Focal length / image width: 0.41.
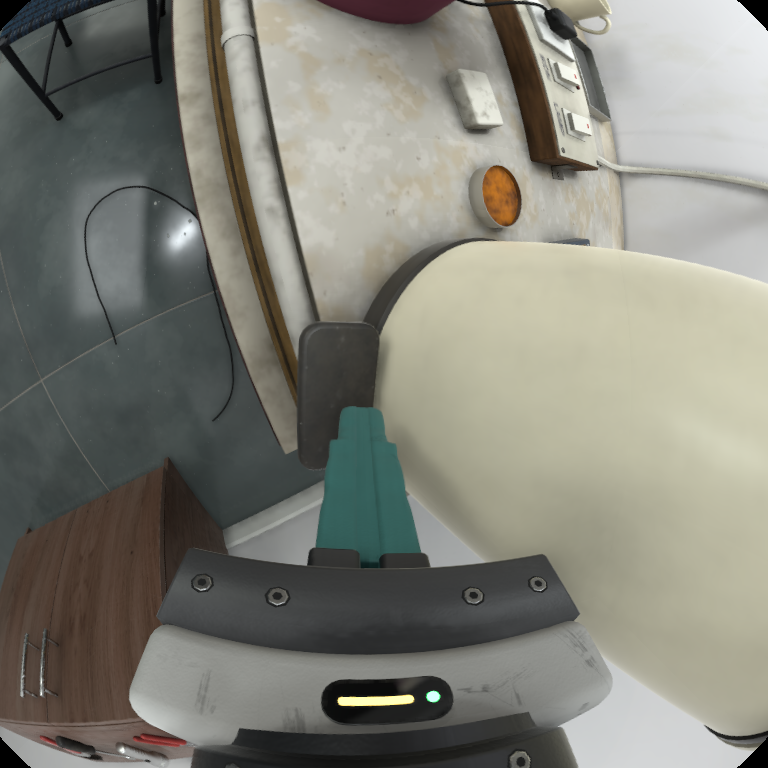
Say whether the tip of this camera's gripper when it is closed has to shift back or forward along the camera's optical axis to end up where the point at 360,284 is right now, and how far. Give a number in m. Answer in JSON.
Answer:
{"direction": "forward", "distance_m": 0.050}

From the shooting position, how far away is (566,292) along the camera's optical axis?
0.392 ft

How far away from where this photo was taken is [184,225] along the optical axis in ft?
2.21

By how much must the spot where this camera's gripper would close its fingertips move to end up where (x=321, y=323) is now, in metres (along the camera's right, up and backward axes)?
(-0.022, 0.053, -0.001)

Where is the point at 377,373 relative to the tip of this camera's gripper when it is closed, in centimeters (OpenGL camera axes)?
(0.8, 2.7, -3.8)

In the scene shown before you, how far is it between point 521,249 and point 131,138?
104.1cm

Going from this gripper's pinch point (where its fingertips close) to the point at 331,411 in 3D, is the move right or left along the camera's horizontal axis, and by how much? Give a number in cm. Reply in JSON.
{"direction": "left", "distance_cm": 1.9}

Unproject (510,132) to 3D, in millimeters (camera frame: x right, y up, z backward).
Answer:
(133, 265, -238)

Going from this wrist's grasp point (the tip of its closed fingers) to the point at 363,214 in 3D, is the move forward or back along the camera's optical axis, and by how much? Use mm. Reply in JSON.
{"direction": "forward", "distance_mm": 32}

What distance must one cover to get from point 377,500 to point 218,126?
366 millimetres

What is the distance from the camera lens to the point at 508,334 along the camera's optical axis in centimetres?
13.2

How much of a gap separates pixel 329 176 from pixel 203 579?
0.721 ft

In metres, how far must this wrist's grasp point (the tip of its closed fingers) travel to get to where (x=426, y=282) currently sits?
0.10

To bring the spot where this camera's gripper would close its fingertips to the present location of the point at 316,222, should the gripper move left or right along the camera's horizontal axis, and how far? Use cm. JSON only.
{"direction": "left", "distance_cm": 3.2}

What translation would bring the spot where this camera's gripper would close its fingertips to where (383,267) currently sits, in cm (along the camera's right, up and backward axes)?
(1.2, 10.6, -5.5)

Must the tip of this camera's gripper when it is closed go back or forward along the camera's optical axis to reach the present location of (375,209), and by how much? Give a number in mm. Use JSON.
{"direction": "forward", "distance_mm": 35}

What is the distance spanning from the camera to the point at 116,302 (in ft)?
2.08

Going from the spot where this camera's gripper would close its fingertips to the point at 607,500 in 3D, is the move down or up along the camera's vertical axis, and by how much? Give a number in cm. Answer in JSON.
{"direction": "down", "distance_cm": 2.0}

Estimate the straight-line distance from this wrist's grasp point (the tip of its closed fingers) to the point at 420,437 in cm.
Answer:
3.4

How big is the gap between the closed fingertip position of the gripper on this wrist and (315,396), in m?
0.03
